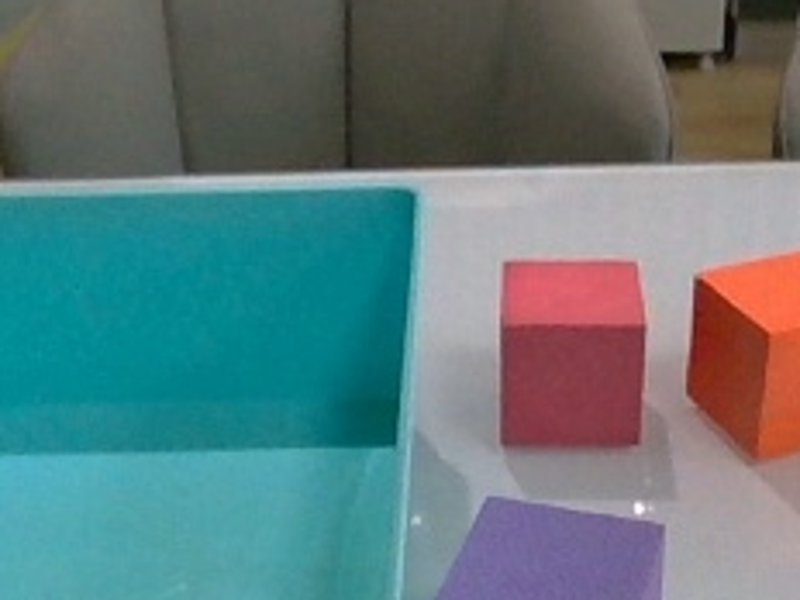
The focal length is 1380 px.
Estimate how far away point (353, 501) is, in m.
0.548
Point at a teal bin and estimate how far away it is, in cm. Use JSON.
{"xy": [15, 436], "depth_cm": 58.9}
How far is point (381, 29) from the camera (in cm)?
103.5
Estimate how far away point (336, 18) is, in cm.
104.1
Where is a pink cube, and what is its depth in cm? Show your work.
Pixel: (574, 315)
Edges: (572, 263), (572, 446)
Apparent span = 446 - 263 = 183 px
Real span: about 7.6 cm
Depth = focal length * real span / apparent span = 1380 * 7.6 / 183 = 57.3 cm
